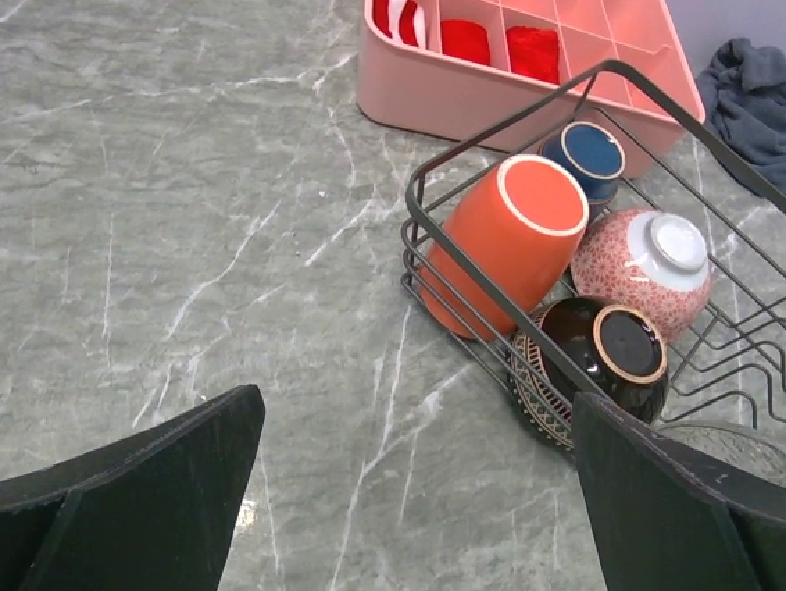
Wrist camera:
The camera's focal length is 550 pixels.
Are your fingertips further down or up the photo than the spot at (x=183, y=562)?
up

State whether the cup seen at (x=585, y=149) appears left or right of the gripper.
right

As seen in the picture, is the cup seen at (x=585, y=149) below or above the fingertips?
above

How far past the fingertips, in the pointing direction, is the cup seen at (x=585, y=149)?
about 254 mm

